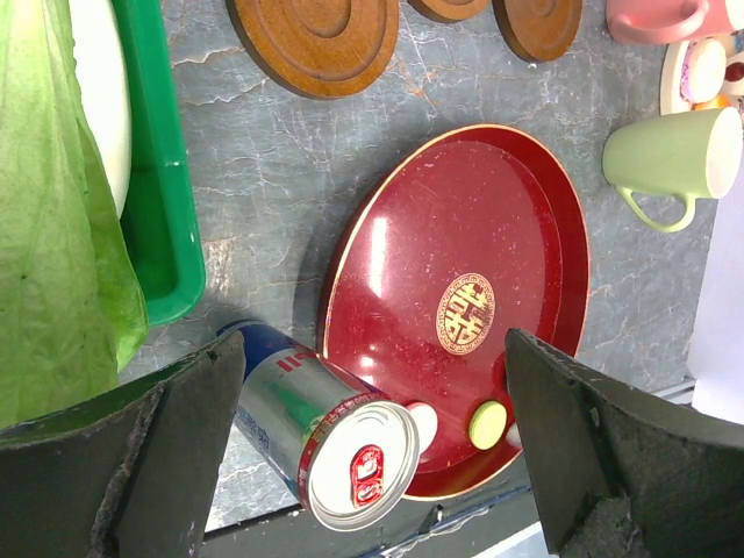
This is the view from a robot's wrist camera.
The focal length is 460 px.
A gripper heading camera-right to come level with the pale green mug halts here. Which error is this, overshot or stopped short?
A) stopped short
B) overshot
A) stopped short
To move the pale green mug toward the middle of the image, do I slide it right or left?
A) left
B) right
A) left
